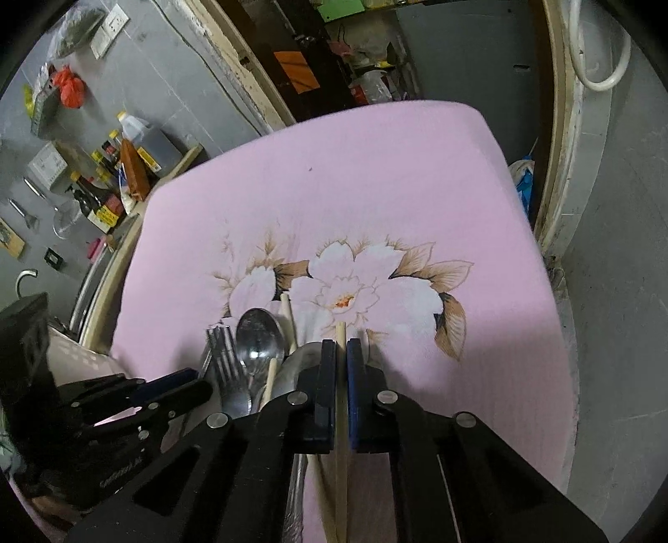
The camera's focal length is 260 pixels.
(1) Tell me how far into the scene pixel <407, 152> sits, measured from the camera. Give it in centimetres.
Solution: Around 18.8 cm.
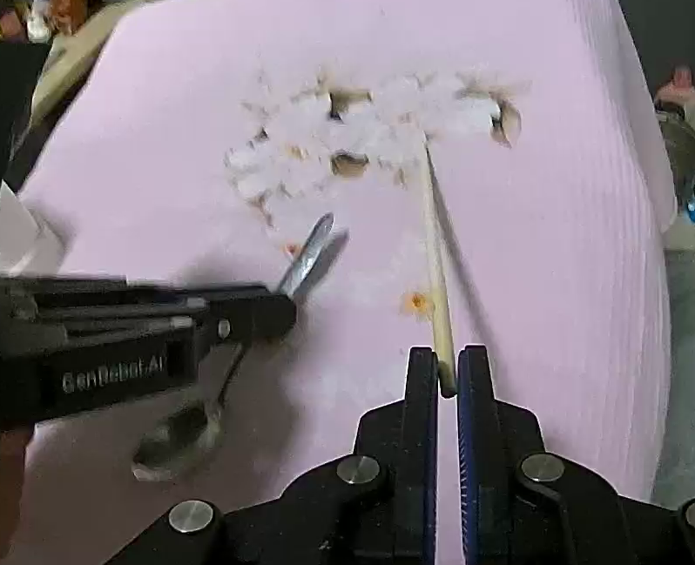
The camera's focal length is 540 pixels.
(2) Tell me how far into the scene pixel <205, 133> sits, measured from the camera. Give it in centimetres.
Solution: Around 37.0 cm.
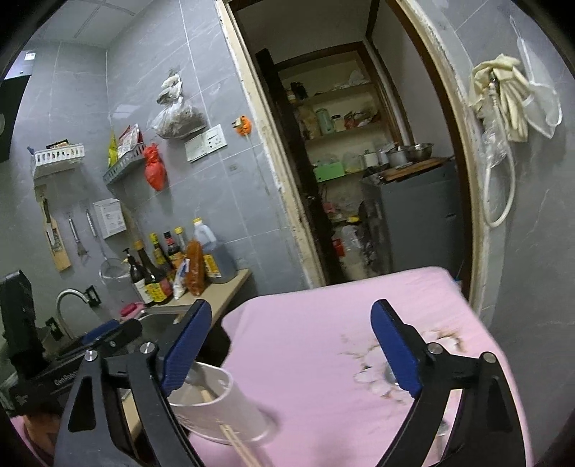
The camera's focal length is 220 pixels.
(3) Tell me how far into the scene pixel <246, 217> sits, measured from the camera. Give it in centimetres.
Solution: Around 78.8 cm.
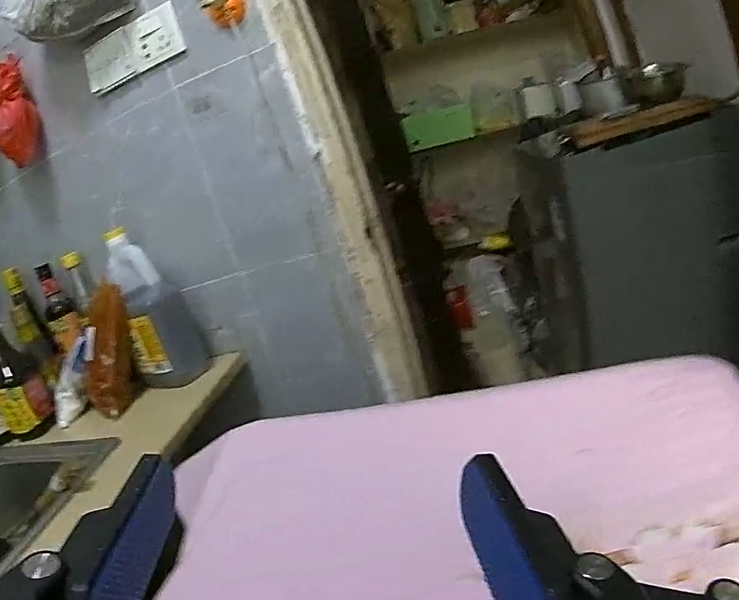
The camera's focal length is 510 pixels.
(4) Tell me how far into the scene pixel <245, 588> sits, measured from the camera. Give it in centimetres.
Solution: Around 32.3 cm.
